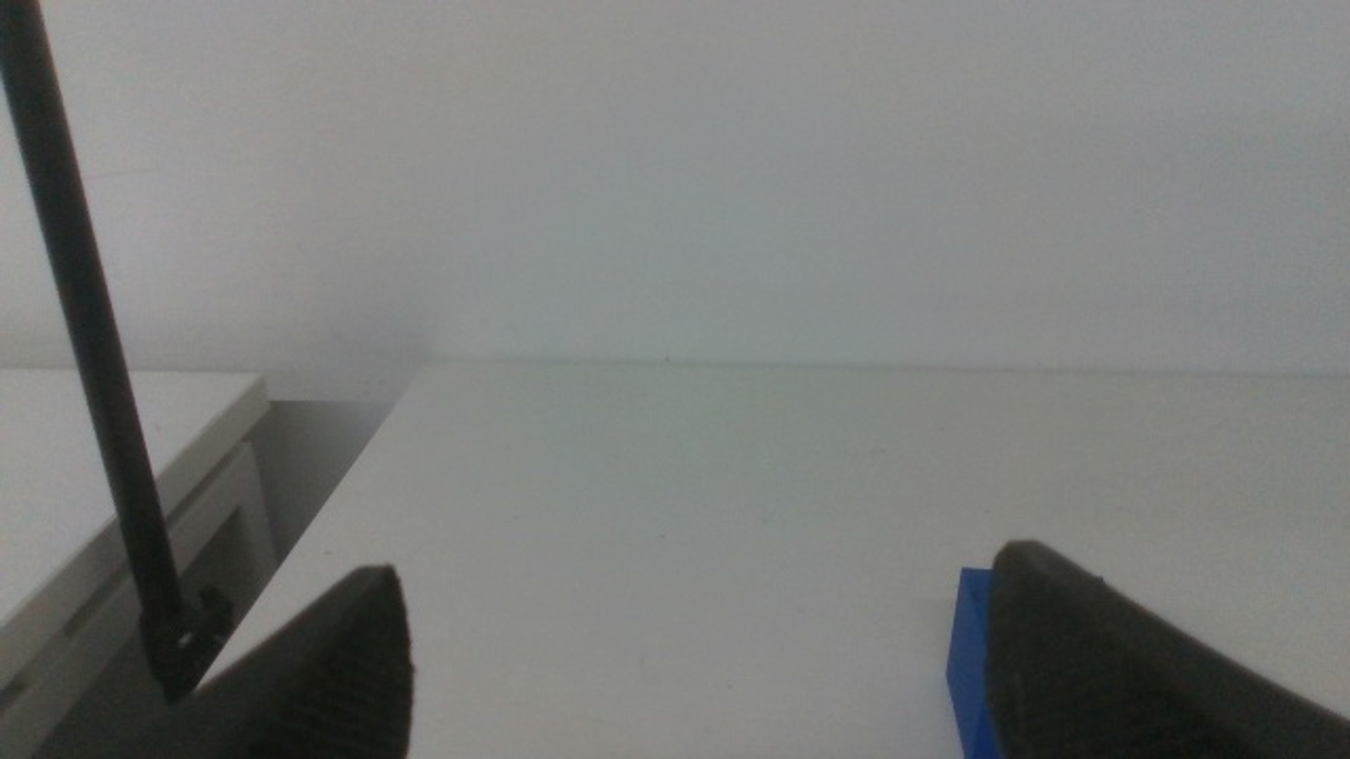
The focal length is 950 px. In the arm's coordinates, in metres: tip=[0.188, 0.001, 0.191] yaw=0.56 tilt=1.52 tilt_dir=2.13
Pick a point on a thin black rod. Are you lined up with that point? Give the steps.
Thin black rod: at (95, 361)
Spot straight below the gripper: below the image
Error right in the image ≈ -0.255 m
Error up in the image ≈ 0.290 m
Image right, in the arm's axes = (cos(yaw), sin(yaw)) = (cos(0.56), sin(0.56)) = (0.847, 0.531)
Image up, in the arm's axes = (-sin(yaw), cos(yaw)) = (-0.531, 0.847)
Move = error right × image right + error up × image up = -0.255 × (0.847, 0.531) + 0.290 × (-0.531, 0.847) = (-0.370, 0.110) m
New position = tip + move = (0.188, 0.001) + (-0.370, 0.110) = (-0.182, 0.111) m
Length of the move = √((-0.370)² + 0.110²) = 0.386 m
Lined up (within 0.02 m)? 0.386 ≥ 0.02, so no
